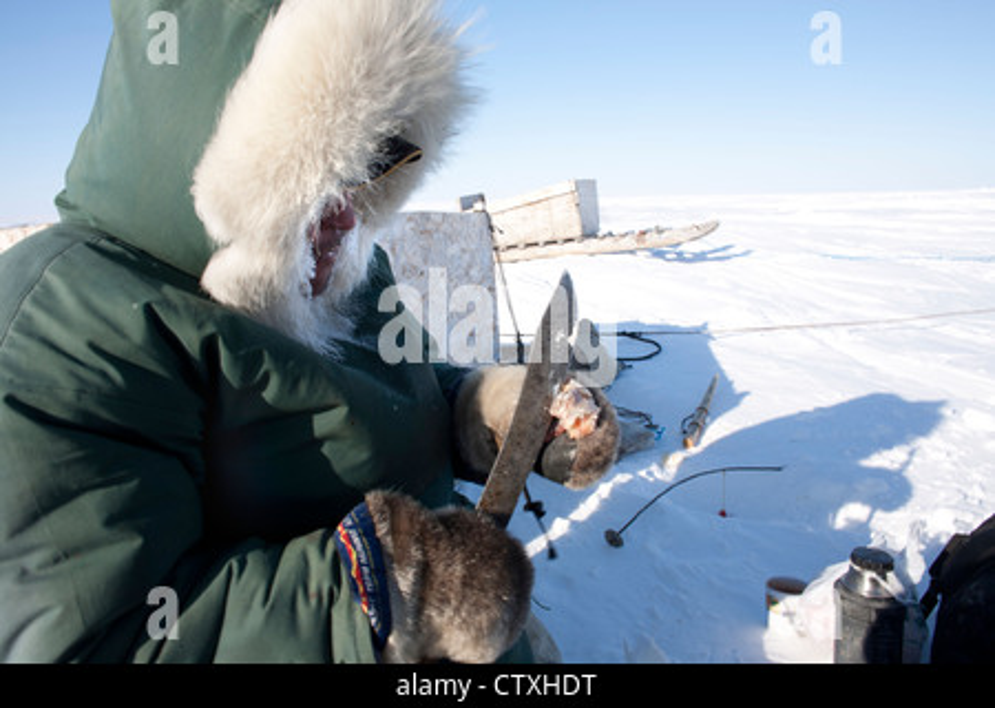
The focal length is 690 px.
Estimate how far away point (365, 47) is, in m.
0.641
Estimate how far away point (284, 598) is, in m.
0.596
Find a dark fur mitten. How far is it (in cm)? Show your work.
Position in the image: (449, 582)
Opposite edges: (379, 492), (498, 656)
Size in pixels = sqrt((498 - 379)^2 + (656 - 492)^2) = 203 px
True size: about 18.7 cm
Distance = focal length * true size / size in pixels = 690 * 18.7 / 203 = 63.6 cm
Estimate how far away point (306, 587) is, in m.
0.604
